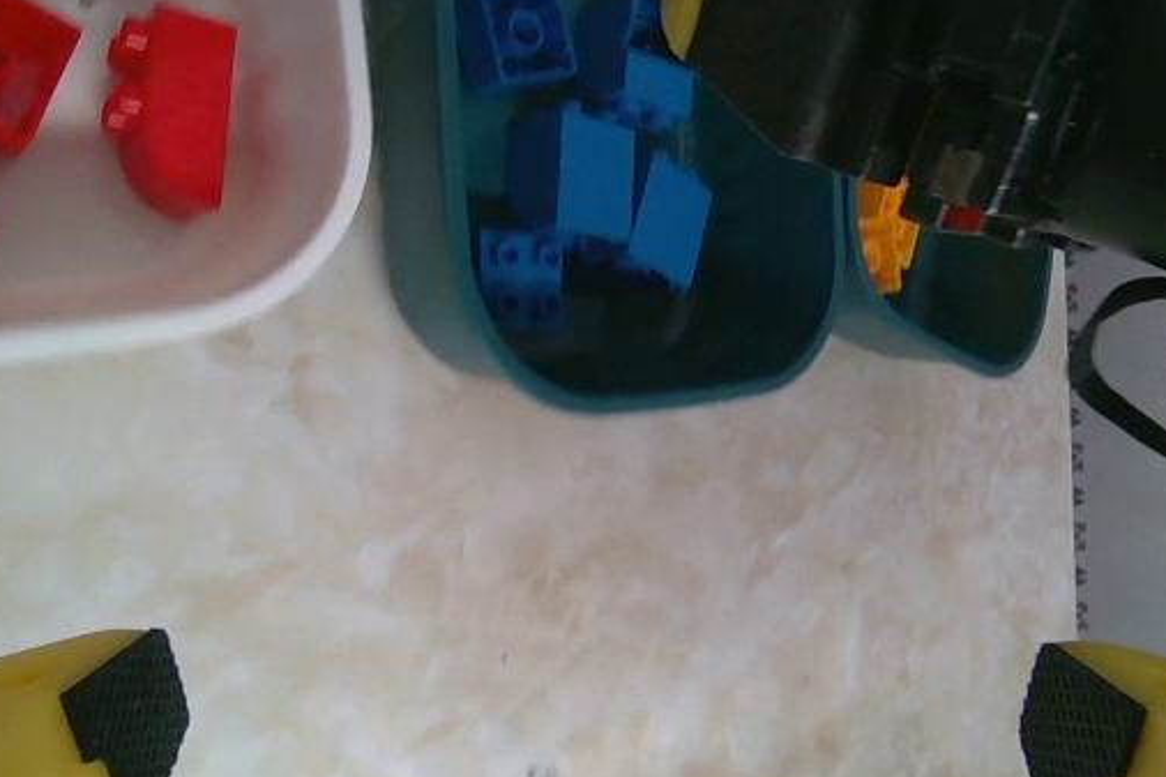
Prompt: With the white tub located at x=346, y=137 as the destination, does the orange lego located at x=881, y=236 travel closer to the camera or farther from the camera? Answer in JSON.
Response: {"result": "closer"}

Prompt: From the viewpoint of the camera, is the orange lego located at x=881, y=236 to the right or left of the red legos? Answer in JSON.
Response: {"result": "right"}

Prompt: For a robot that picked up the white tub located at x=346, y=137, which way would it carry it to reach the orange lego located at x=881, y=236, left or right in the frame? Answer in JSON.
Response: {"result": "right"}

